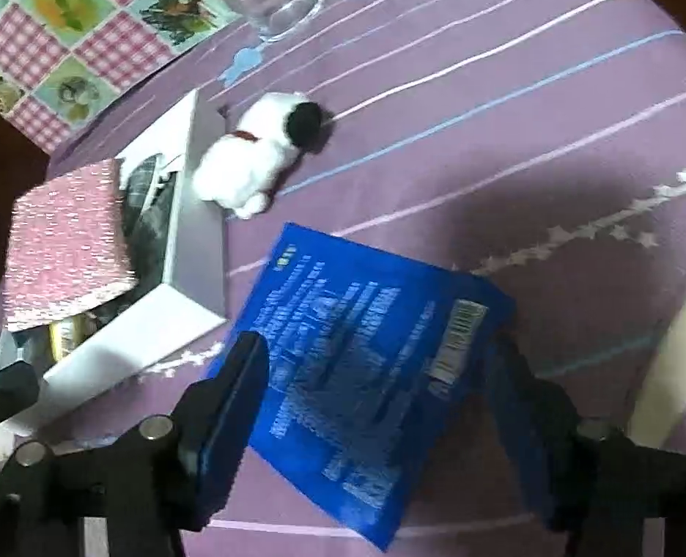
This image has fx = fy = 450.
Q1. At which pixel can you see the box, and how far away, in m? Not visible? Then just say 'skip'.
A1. 142,338, 0.220 m

